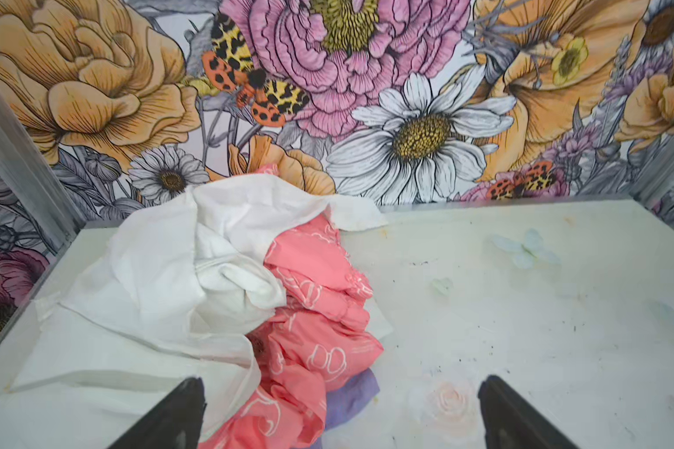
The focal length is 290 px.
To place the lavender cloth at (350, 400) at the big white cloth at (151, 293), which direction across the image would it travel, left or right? Left
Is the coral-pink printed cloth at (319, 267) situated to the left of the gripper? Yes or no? Yes
